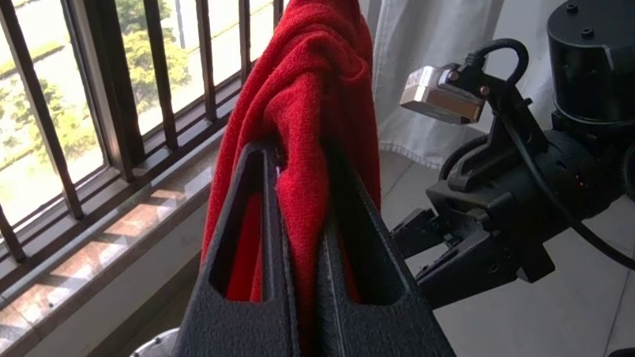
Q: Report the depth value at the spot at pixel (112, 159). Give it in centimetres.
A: Approximately 104.4 centimetres
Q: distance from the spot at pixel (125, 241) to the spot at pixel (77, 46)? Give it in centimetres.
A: Approximately 39.0 centimetres
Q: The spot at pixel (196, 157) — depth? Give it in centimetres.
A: Approximately 119.5 centimetres
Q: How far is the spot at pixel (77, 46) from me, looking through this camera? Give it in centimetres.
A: Approximately 86.8 centimetres
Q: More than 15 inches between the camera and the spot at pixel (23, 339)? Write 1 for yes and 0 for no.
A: 1
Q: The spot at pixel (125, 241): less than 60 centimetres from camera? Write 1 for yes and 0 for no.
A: 0
